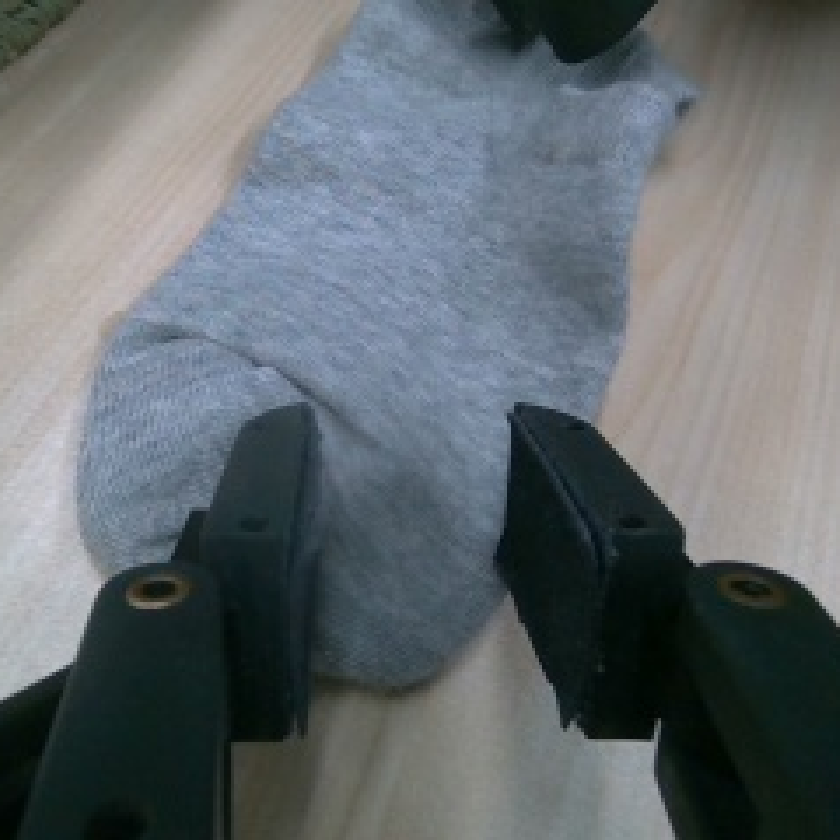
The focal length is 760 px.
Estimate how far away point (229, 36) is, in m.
0.162
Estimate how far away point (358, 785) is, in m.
0.098
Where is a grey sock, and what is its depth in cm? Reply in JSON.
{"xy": [393, 288], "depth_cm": 13.2}
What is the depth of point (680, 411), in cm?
13.6
